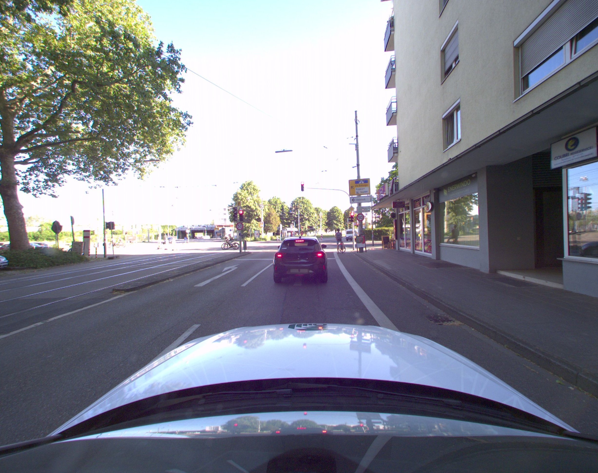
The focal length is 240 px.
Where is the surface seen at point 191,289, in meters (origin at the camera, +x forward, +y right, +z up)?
(6.67, -2.98, -1.46)

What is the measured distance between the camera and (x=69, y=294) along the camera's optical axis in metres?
6.40

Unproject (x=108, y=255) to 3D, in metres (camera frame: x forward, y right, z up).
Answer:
(22.49, -17.79, -1.72)

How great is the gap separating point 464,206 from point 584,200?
16.8ft

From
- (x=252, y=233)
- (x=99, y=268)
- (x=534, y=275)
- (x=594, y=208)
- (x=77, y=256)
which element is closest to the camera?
(x=594, y=208)

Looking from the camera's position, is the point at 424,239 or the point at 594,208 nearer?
the point at 594,208

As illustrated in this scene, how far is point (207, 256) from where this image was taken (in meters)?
17.5

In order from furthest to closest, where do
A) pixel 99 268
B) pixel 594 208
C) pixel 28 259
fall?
pixel 28 259
pixel 99 268
pixel 594 208

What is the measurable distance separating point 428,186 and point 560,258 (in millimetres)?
5846

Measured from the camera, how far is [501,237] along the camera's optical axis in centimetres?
686

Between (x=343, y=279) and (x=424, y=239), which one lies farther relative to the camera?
(x=424, y=239)

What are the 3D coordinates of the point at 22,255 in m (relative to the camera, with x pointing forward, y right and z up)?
(13.98, -15.91, -1.08)

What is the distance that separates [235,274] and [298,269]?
10.8ft

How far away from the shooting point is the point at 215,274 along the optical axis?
9169mm

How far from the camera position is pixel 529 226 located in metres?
6.76

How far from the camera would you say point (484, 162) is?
6568 mm

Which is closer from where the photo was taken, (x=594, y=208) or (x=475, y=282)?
(x=594, y=208)

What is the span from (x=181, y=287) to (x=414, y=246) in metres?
12.0

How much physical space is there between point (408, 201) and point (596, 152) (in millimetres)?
10301

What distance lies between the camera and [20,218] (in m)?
14.9

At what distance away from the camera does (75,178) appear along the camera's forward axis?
2329 cm

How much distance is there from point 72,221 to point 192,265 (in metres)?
11.8

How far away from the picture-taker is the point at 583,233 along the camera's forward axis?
4390 millimetres
